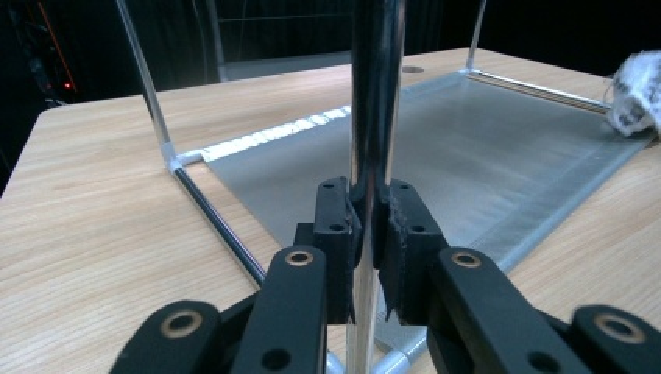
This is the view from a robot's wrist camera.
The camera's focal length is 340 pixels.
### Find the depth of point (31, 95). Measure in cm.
Looks like 112.9 cm.

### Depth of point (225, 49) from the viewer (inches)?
Maybe 66.8 in.

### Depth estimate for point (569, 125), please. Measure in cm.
Its depth is about 39.9 cm.

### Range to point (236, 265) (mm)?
Estimated at 217 mm.

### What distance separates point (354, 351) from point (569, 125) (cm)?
About 42.2 cm, straight-line.

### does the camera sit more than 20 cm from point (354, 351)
No

